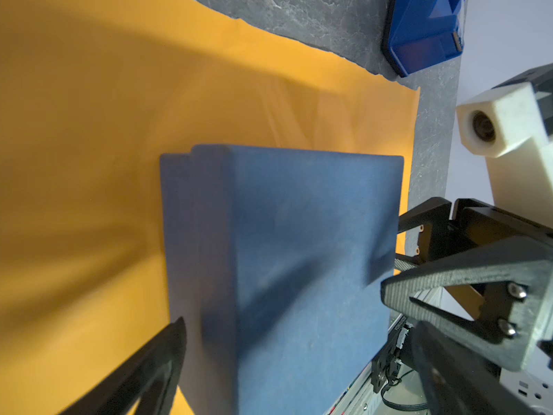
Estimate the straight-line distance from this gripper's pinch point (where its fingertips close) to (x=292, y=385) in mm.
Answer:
24

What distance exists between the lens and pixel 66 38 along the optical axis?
9.7cm

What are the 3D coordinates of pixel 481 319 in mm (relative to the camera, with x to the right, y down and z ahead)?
(120, 61, 128)

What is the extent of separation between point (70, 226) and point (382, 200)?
156 mm

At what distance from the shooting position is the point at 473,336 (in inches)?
4.78

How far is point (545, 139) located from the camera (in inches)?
4.33

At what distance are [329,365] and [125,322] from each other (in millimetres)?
107

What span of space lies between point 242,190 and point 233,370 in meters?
0.058

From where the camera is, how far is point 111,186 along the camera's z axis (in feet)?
0.374

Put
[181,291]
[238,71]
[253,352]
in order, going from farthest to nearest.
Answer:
[238,71]
[181,291]
[253,352]

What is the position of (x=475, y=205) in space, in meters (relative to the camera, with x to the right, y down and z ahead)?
(0.156, -0.001, 0.172)

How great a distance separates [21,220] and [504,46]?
0.702 meters

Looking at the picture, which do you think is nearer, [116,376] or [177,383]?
[116,376]

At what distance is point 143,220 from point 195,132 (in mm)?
51

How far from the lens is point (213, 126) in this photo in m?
0.140

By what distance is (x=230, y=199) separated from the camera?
2.91 inches

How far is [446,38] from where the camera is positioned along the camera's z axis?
0.214 meters

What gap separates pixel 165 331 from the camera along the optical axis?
9.3cm

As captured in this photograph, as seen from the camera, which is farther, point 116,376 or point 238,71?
point 238,71

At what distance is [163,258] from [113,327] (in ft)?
0.121

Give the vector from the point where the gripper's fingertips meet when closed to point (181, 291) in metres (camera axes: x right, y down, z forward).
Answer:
(-0.051, -0.012, 0.021)

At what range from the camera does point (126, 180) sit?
11.8 centimetres

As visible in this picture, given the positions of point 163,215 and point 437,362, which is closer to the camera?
point 437,362

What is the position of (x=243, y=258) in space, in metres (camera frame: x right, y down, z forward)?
(-0.010, 0.016, 0.079)

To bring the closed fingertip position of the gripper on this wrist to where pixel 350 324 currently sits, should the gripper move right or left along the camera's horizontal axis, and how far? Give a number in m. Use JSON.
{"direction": "right", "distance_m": 0.036}

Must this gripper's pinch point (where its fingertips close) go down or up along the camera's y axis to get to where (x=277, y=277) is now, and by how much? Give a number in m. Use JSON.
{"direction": "up", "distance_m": 0.025}

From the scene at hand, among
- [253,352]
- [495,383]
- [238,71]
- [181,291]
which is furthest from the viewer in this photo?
[238,71]
